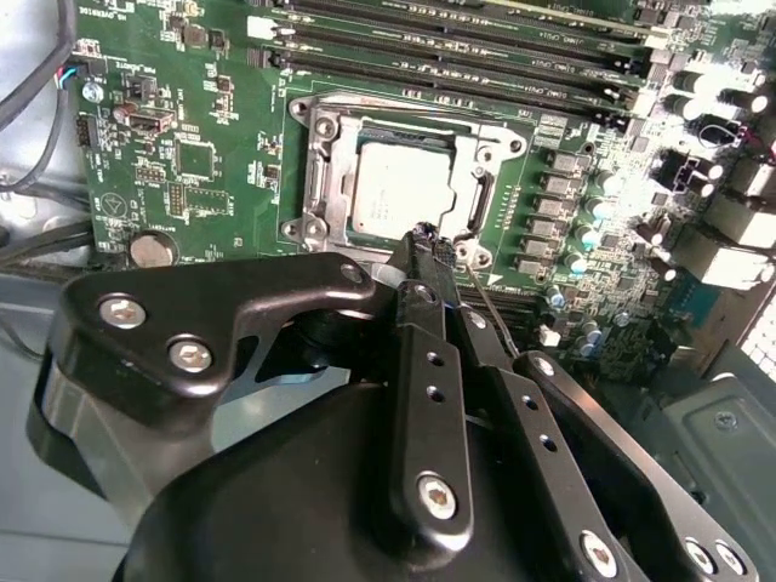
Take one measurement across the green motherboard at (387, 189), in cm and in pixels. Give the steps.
Actual size ≈ 29.1 cm
Edge pixels: (90, 189), (722, 189)
Size in pixels = 722 - 90 = 632 px
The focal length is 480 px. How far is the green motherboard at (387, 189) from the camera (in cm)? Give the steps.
Distance = focal length * actual size / size in pixels = 480 * 29.1 / 632 = 22.1 cm
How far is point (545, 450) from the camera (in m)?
0.081
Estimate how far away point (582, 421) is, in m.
0.102
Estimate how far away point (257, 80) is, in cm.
19.7
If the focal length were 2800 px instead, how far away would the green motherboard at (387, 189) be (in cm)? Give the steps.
Distance = focal length * actual size / size in pixels = 2800 * 29.1 / 632 = 128.9 cm
